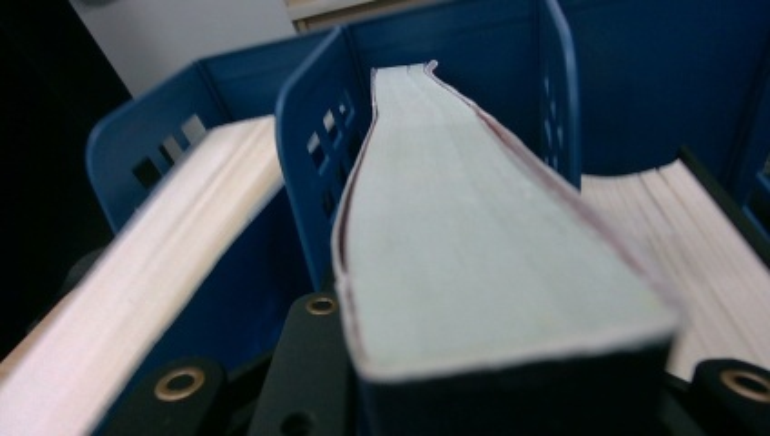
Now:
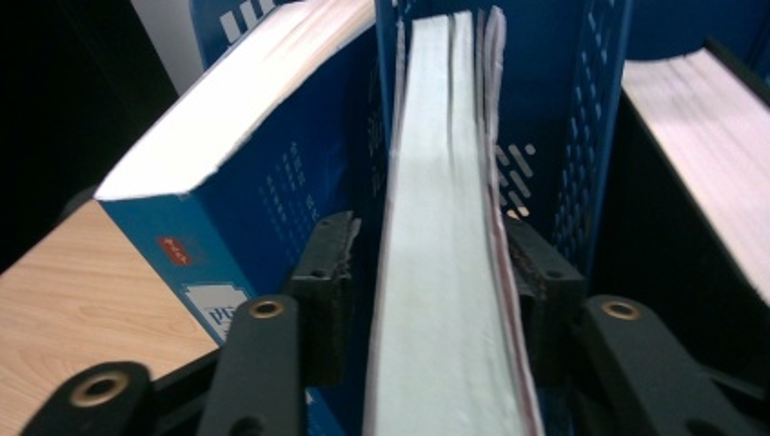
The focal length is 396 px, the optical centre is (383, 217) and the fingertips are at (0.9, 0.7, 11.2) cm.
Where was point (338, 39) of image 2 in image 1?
[247, 206]
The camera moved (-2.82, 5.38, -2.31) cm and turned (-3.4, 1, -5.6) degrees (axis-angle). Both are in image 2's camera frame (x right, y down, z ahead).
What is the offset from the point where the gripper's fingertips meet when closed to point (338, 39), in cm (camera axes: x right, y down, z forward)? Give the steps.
Same point in image 1: (247, 206)
Lens distortion: small
With the camera's turn undone = (247, 206) rotated by (3.4, -1, 5.6) degrees = (242, 169)
Disparity in y = 169 − 39 = 130 px
Pixels from centre = 169 − 217 = -48 px
Depth = (focal length × move down − pixels from centre × move ahead) ÷ disparity = (396 × 5.38 − (-48) × (-2.31)) ÷ 130 = (2130.48 − 110.88) ÷ 130 = 2019.6 ÷ 130 = 15.5 cm
Right of the camera = (x − centre x) × depth ÷ focal length = (338 − 383) × 15.5 ÷ 396 = -1.8 cm
Down from the camera = (y − centre y) × depth ÷ focal length = (39 − 217) × 15.5 ÷ 396 = -7.0 cm
Offset = (right, down, depth) − fingertips = (-1.8, -7.0, 15.5) − (0.9, 0.7, 11.2) = (-2.7, -7.7, 4.3) cm
Between the fingers? no
